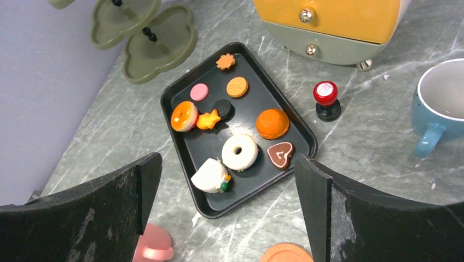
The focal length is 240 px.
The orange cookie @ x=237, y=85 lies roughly 37.8cm from the fingertips.
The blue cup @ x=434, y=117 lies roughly 26.3cm from the fingertips.
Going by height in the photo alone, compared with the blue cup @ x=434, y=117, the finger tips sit lower.
